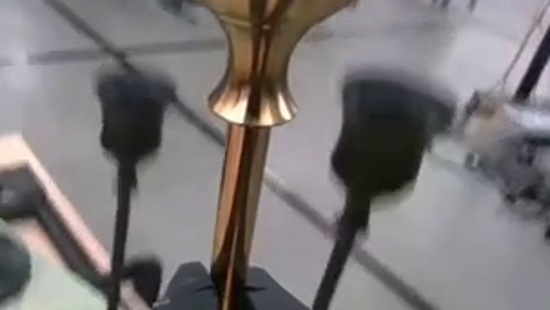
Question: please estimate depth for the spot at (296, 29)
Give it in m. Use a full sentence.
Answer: From the viewpoint of this photo, the spot at (296, 29) is 0.09m away.

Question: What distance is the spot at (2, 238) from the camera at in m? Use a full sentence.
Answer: The distance from the camera to the spot at (2, 238) is 0.34m.

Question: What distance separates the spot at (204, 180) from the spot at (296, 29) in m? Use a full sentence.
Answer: The vector from the spot at (204, 180) to the spot at (296, 29) has a length of 2.30m.

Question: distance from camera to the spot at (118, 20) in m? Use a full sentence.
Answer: The camera depth at the spot at (118, 20) is 3.68m.

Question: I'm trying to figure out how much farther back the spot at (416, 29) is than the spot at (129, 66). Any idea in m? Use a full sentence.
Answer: The spot at (416, 29) is more remote from the camera than the spot at (129, 66) by 1.84m.

